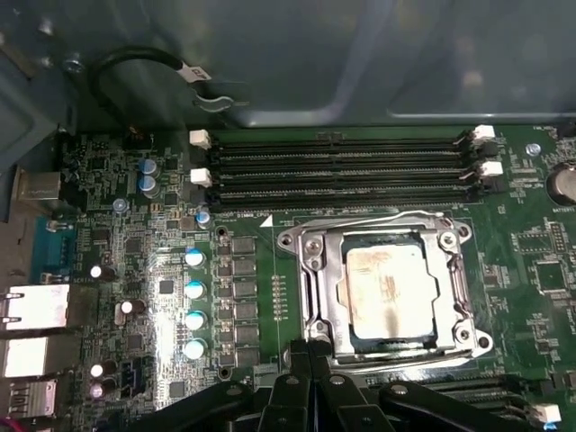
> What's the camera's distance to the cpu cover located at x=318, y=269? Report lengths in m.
0.174 m.
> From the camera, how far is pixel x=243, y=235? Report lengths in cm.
17.9 cm.
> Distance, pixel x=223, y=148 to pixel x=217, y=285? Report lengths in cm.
7.0 cm.
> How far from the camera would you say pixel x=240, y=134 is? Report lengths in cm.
19.2 cm.
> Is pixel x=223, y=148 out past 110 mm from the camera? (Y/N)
Y.
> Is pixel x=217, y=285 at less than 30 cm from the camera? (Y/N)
Y.
